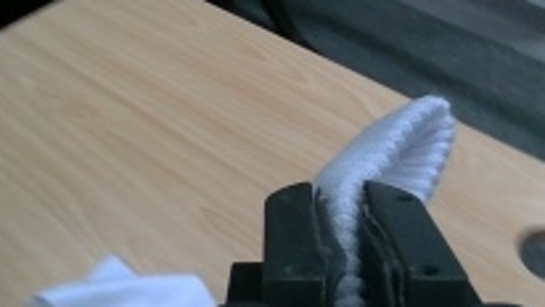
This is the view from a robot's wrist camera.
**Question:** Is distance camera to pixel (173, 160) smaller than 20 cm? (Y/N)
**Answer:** N

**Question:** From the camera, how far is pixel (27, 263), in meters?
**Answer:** Depth: 0.409 m.

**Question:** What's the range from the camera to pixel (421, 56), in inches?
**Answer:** Maybe 66.2 in.

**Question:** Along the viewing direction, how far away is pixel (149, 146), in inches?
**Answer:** Depth: 19.1 in.

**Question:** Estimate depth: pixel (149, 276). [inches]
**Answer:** That's 15.4 in.

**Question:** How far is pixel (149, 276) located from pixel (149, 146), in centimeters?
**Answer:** Straight line: 13.1 cm.

